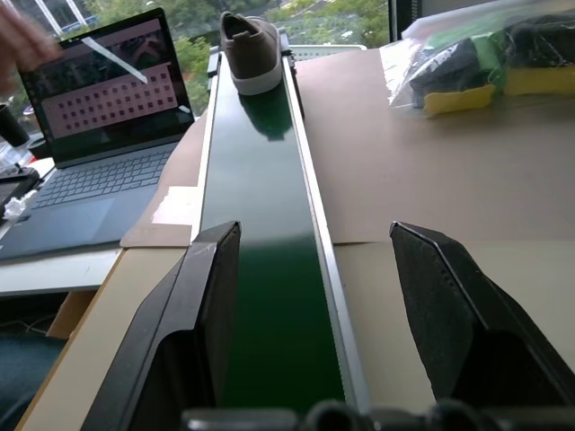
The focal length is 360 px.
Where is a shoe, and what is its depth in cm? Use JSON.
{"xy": [250, 39], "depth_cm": 33.4}
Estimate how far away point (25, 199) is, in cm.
60.8
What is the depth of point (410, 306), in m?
0.092
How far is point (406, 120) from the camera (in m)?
0.396
